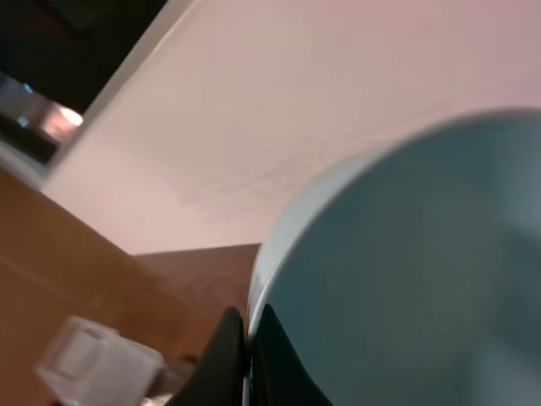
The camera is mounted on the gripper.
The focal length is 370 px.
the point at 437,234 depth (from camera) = 14.0 centimeters
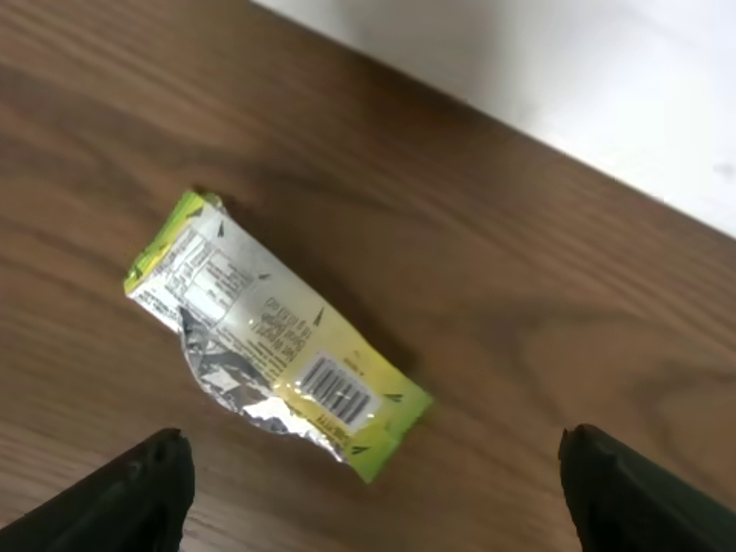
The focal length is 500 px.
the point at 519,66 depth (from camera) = 21.0 centimeters
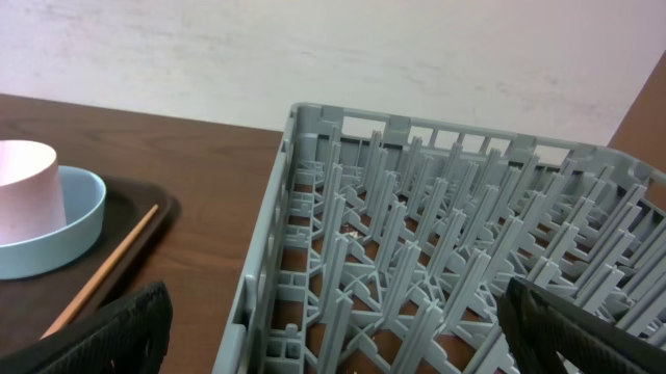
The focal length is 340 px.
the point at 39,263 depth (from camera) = 26.8 centimeters
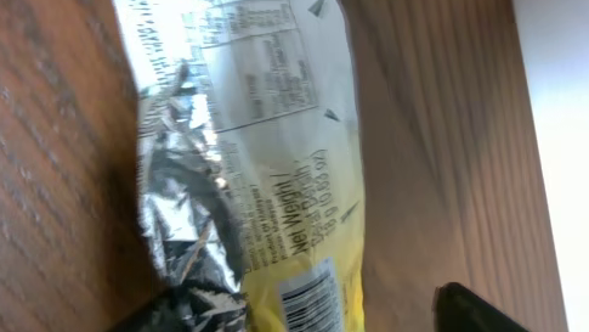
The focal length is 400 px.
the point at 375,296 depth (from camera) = 15.0 centimeters
